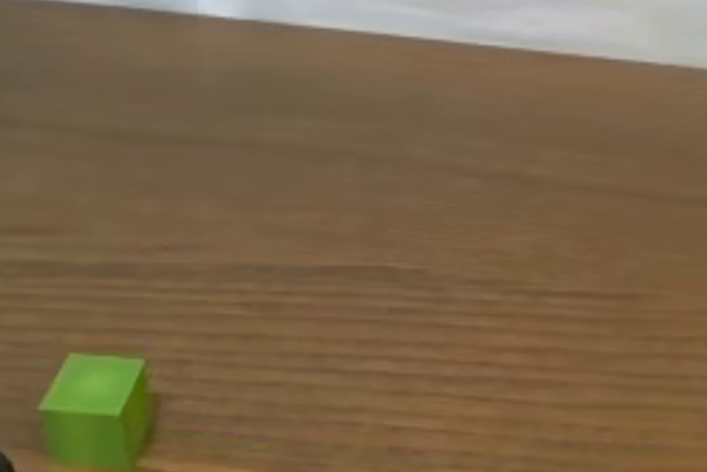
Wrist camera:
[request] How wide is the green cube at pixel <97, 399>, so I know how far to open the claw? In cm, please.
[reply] 3.5
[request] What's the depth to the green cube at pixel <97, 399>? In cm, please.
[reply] 30.3
